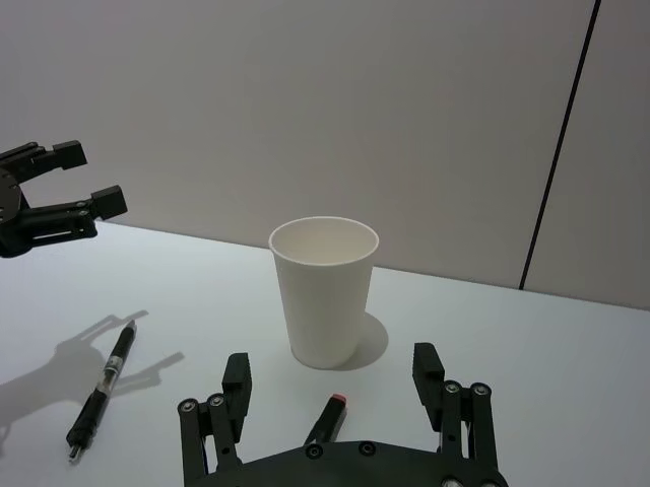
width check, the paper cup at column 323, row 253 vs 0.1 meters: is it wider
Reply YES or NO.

NO

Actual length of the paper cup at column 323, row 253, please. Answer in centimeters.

12.7 centimeters

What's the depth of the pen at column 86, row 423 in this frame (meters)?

0.284 meters

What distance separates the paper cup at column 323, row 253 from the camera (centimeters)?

36.1 centimeters

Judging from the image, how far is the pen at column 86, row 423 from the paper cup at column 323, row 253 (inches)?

8.7 inches

